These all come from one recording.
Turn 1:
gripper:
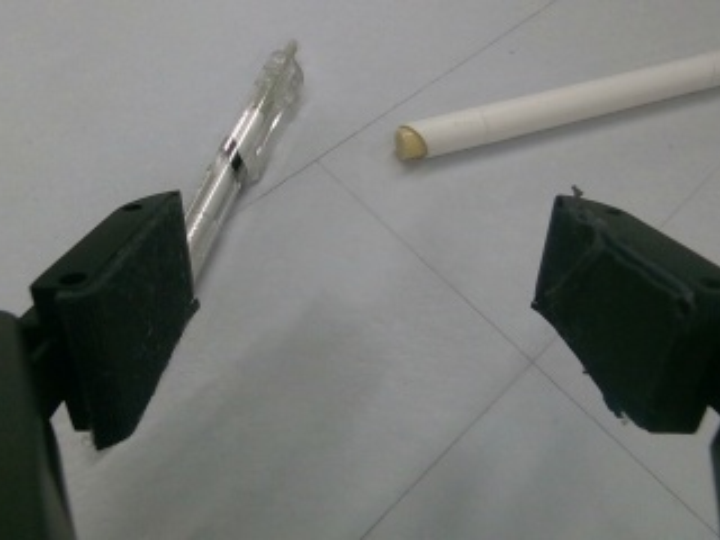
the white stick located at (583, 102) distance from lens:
171 mm
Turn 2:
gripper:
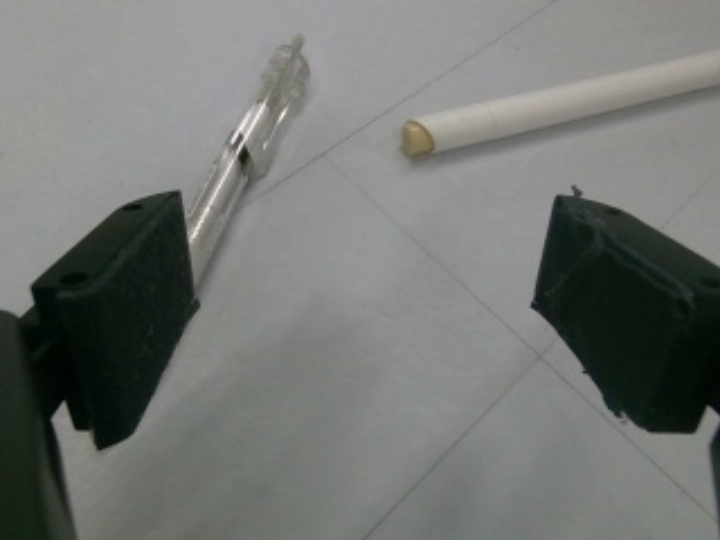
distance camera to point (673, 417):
77 mm
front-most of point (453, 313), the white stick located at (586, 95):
point (453, 313)
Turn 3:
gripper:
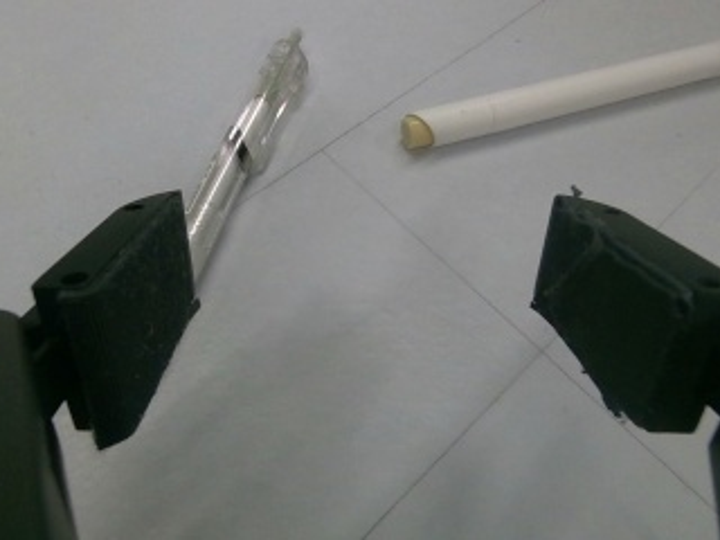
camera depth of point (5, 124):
159 mm
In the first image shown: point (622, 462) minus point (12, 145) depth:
-32 mm
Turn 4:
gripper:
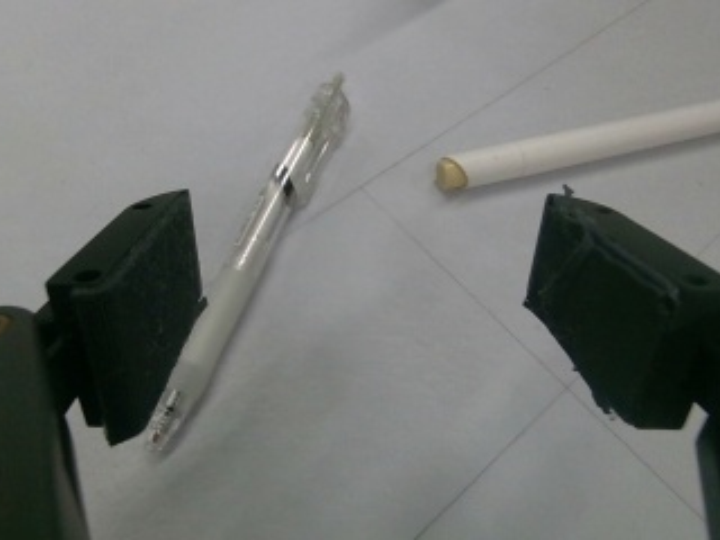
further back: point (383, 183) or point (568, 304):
point (383, 183)
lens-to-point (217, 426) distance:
132 mm
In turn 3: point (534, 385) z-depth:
132 mm
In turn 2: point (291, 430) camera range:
123 mm
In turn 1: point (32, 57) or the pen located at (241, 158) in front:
the pen located at (241, 158)
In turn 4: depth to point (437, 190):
176 mm
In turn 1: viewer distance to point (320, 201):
157 mm
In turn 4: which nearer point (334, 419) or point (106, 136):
point (334, 419)
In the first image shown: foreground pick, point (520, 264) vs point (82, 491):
point (82, 491)
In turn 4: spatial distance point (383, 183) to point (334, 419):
85 mm
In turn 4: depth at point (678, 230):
173 mm
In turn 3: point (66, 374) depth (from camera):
72 mm
